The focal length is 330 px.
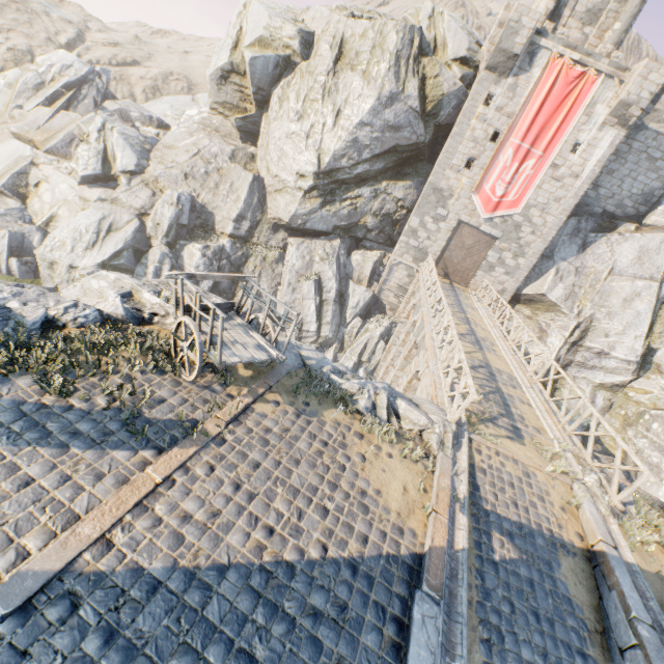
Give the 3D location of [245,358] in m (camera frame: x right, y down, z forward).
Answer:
(-1.59, 0.48, 6.08)

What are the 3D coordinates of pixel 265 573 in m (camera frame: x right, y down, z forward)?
(-0.83, 3.00, 4.12)

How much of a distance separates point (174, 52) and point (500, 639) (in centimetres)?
7437

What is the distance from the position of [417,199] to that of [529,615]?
78.7ft

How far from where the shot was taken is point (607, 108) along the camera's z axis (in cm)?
1898

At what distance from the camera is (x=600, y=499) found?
26.1ft

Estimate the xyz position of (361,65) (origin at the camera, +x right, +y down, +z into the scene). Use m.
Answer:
(1.94, -17.47, 21.80)

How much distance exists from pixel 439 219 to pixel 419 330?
1054 cm

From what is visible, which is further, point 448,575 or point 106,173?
point 106,173

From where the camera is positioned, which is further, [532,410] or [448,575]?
[532,410]

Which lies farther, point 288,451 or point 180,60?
point 180,60

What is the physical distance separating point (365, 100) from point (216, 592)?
2527cm

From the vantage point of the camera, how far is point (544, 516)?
7254 mm

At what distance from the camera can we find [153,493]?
4.41 meters

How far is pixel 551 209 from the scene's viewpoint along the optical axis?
21.4 metres

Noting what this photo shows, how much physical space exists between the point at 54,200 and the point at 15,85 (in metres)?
12.5

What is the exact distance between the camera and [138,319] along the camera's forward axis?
725cm

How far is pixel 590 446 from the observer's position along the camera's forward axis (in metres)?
9.16

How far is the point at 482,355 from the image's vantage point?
535 inches

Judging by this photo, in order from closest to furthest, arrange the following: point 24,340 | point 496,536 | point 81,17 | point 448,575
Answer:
point 448,575
point 24,340
point 496,536
point 81,17

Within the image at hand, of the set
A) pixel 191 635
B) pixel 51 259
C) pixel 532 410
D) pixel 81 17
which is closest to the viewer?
pixel 191 635

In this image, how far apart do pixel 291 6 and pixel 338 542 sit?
35.9 metres

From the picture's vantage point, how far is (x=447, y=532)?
5.58 metres
